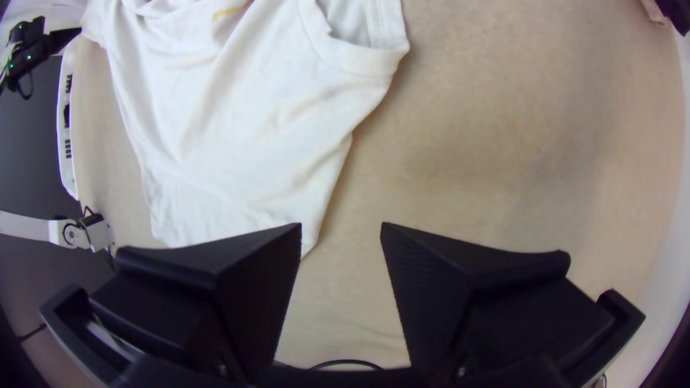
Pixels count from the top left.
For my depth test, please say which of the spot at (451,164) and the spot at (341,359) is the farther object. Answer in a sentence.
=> The spot at (341,359) is the farther one.
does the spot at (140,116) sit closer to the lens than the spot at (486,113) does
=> no
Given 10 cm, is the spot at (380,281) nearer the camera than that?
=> no
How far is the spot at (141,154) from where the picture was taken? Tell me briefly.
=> About 22.2 cm from the camera.
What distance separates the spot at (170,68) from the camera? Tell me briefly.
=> Roughly 18.6 cm.
